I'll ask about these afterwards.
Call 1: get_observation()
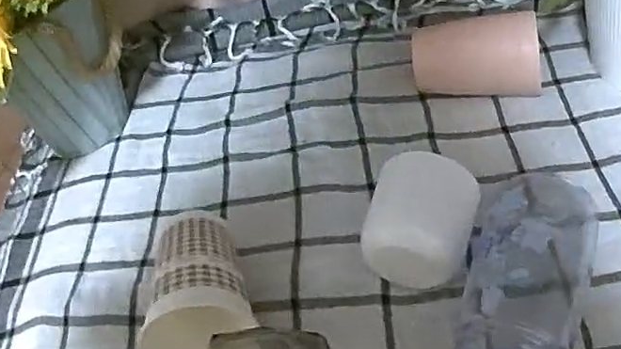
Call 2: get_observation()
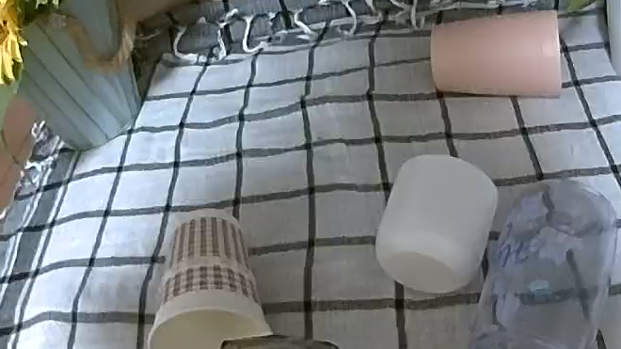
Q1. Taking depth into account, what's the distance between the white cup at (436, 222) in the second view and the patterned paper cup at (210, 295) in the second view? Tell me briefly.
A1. 0.134 meters

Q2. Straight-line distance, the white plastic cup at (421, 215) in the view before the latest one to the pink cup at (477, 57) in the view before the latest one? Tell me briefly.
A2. Roughly 0.188 meters in a straight line.

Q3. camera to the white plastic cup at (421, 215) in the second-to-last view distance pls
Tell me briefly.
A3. Depth: 0.341 meters.

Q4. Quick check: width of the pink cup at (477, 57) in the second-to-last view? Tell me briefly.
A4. Roughly 0.067 meters.

